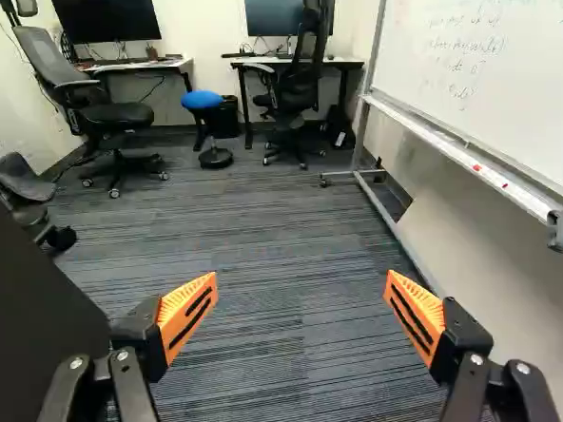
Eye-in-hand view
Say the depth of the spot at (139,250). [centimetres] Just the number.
136.8
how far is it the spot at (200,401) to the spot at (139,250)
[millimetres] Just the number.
929
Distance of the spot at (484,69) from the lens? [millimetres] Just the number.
687
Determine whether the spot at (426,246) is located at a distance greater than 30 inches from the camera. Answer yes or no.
Yes.
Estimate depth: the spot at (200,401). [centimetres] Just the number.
76.2
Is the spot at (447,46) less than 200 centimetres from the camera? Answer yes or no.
Yes.
